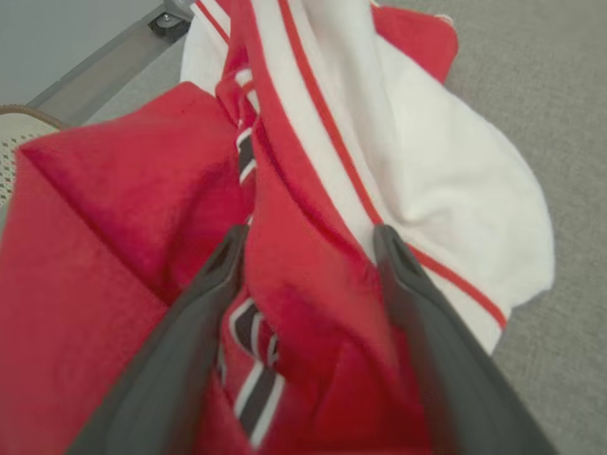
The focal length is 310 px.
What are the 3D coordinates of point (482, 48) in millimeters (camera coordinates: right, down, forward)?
(114, -114, 187)

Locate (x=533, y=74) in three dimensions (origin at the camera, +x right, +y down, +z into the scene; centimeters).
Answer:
(13.7, -9.1, 17.5)

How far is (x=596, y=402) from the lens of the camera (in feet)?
0.34

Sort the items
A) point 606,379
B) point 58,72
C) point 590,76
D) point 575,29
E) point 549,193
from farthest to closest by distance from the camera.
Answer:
1. point 58,72
2. point 575,29
3. point 590,76
4. point 549,193
5. point 606,379

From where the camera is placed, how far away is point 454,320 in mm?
70

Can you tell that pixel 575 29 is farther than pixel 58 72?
No

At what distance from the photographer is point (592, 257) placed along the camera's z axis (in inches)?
4.87

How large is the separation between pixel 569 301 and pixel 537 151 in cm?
7.4

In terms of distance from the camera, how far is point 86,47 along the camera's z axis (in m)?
0.51

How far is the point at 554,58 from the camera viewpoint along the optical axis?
0.18 meters

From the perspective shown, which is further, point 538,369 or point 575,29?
point 575,29

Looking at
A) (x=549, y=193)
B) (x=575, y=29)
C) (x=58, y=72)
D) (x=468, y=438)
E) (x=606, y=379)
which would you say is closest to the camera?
(x=468, y=438)

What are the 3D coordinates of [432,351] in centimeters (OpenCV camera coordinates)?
(2.8, 2.7, 6.8)

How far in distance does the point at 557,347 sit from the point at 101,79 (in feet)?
2.41

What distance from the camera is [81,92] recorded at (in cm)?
54.3

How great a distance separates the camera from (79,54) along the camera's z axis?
0.51m

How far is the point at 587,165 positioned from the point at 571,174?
0.01m

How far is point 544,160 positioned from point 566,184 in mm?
15

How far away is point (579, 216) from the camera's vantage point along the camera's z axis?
0.13m

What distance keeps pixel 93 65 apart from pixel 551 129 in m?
0.68

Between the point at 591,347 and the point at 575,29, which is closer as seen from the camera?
the point at 591,347

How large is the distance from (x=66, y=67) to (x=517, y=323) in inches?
27.26

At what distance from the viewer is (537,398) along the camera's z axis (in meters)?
0.10
